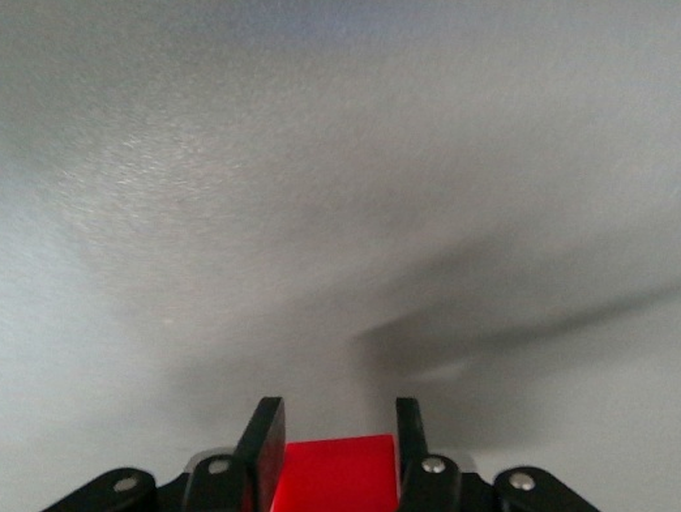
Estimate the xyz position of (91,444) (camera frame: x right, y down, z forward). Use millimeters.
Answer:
(-105, 80, 217)

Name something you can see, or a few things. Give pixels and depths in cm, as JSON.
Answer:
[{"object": "red cube", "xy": [332, 499], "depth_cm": 13.6}]

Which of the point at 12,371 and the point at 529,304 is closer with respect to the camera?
the point at 529,304

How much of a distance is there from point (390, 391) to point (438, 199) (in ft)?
0.242

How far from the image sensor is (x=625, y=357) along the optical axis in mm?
166

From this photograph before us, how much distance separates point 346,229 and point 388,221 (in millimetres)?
14

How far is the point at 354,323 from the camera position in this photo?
0.581ft

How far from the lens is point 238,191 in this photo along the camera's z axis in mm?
166

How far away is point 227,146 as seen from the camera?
0.531 feet

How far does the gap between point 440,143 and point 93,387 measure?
0.165 metres

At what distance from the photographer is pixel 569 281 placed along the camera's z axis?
0.525ft

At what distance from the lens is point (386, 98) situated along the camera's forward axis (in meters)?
0.149

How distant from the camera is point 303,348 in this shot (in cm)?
18.4

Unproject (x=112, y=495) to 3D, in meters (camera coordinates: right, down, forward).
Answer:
(-0.048, 0.050, 0.107)

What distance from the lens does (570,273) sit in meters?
0.159

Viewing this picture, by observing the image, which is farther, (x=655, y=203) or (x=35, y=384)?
(x=35, y=384)

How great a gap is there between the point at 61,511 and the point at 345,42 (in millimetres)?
134

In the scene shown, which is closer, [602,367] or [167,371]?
[602,367]
